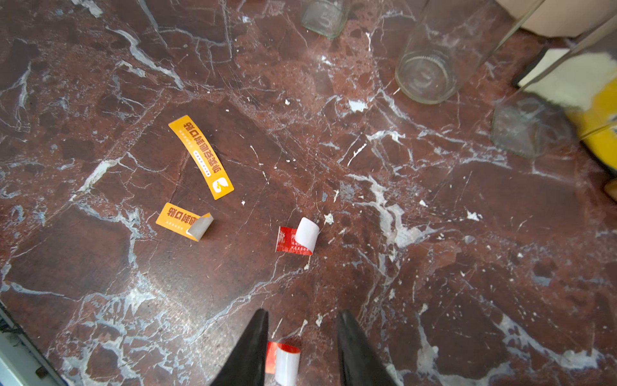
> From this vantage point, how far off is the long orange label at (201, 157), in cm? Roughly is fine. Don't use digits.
twenty-one centimetres
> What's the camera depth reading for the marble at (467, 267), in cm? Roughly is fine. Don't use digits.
twenty centimetres
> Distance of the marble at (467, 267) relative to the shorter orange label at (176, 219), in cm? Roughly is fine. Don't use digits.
twenty-seven centimetres
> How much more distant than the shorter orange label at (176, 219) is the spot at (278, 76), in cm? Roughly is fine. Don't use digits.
five centimetres
